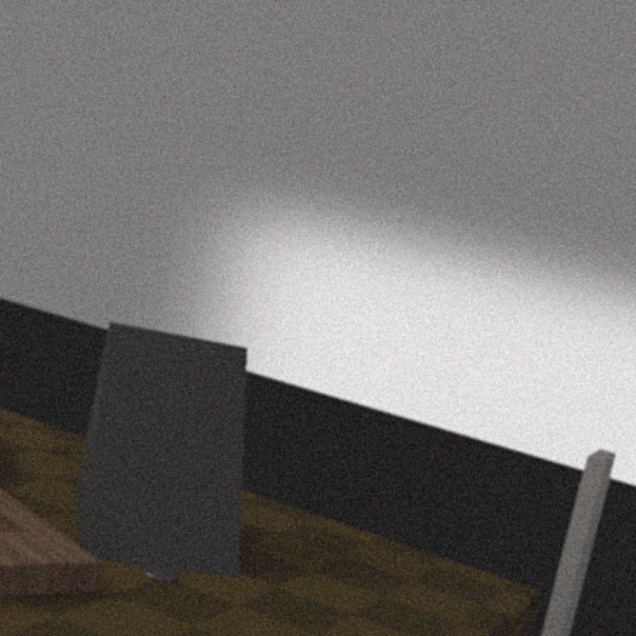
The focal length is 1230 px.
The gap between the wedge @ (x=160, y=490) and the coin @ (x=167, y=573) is 0.005 meters.
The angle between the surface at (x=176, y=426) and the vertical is 42 deg.
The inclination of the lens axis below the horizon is 6 deg.
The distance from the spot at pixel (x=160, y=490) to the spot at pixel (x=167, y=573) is 0.060 meters.
